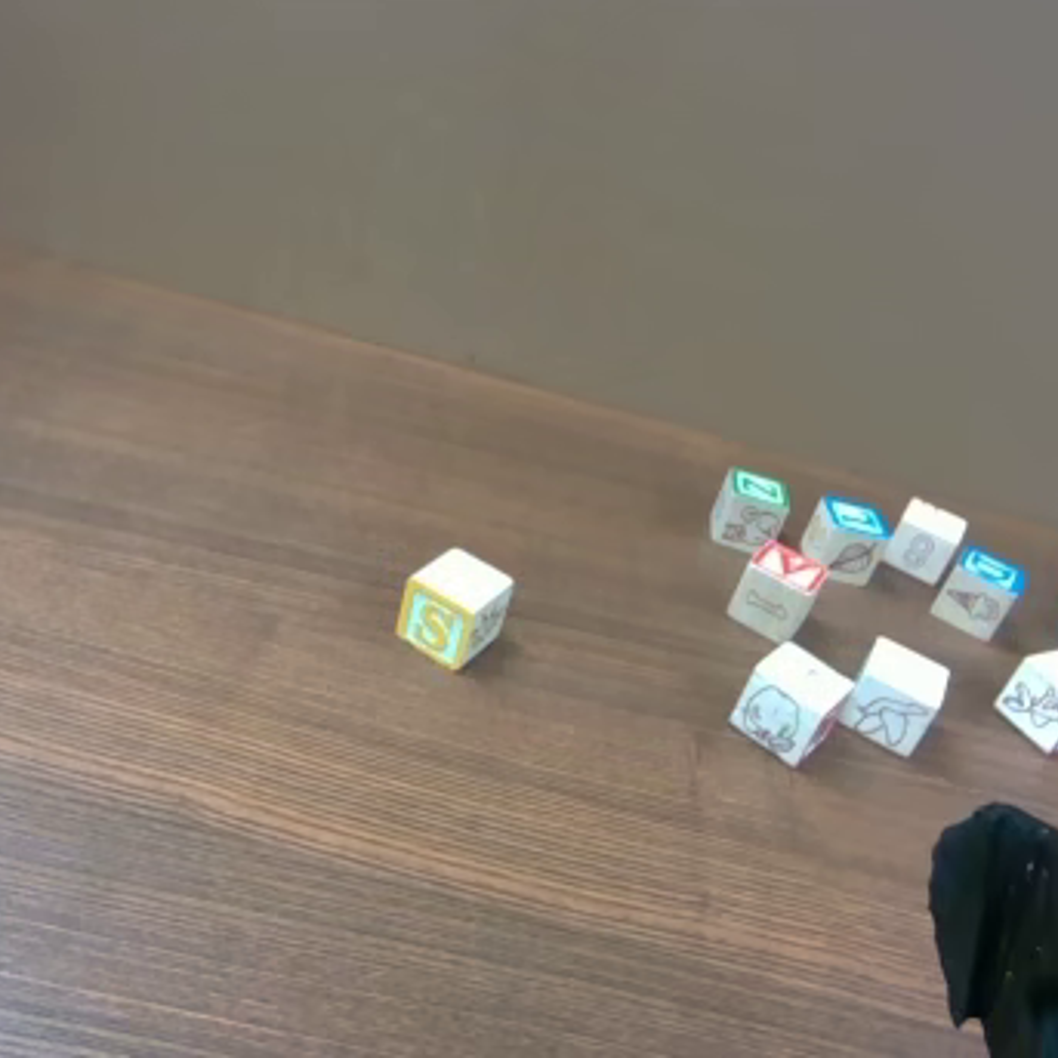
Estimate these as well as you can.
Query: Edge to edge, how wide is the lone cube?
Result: Approx. 1.5 in
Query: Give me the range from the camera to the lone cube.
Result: Approx. 14.5 in
